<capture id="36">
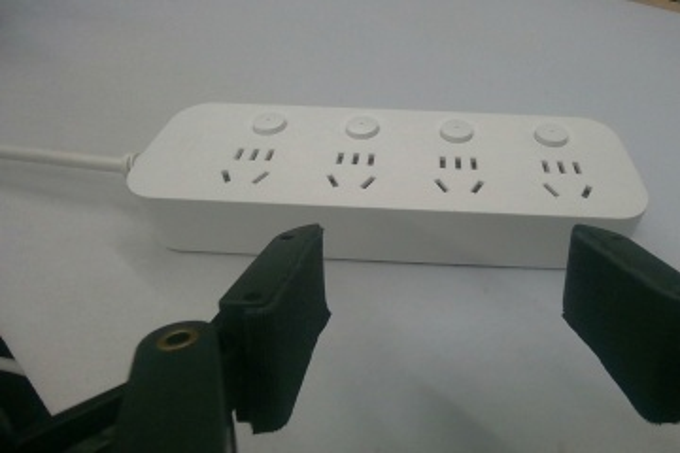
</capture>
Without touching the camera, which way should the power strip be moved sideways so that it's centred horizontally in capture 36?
left

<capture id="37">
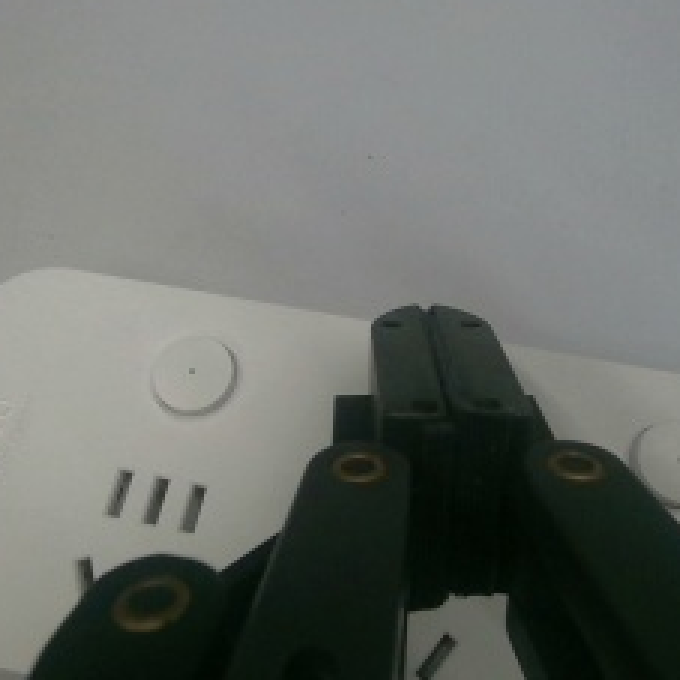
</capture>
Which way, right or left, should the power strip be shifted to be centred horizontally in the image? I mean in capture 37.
right

